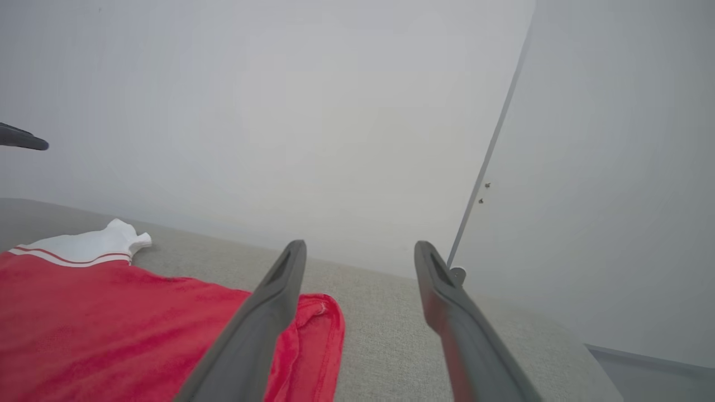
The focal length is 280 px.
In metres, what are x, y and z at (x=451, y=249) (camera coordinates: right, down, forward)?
(0.207, 0.109, 0.601)

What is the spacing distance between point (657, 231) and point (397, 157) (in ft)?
2.17

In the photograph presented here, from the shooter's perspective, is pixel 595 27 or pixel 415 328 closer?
pixel 415 328

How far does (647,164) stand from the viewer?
0.58 m

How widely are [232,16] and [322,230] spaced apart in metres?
0.43

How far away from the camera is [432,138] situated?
1.708 ft

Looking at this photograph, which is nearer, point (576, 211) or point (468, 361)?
point (468, 361)

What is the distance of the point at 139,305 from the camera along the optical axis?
29.3cm

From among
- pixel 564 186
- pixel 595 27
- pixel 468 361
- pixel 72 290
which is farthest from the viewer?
pixel 564 186

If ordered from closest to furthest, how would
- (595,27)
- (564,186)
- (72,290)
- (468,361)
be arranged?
(468,361) → (72,290) → (595,27) → (564,186)

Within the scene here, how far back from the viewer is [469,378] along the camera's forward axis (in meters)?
0.06

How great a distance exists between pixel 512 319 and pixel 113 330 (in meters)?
0.48

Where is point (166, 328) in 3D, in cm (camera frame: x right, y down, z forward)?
(-18.8, 12.7, 26.9)

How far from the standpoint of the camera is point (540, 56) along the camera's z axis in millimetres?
529

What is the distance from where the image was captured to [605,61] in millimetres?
525

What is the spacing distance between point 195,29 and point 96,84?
26.7 centimetres

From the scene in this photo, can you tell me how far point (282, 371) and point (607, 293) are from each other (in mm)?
858

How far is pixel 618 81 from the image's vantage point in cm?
53.5

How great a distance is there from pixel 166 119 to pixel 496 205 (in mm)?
744

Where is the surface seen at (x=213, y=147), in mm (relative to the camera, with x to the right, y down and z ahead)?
(-295, -108, 572)

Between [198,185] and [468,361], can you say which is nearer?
[468,361]

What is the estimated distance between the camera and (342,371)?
0.883 ft

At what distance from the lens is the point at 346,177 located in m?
0.56
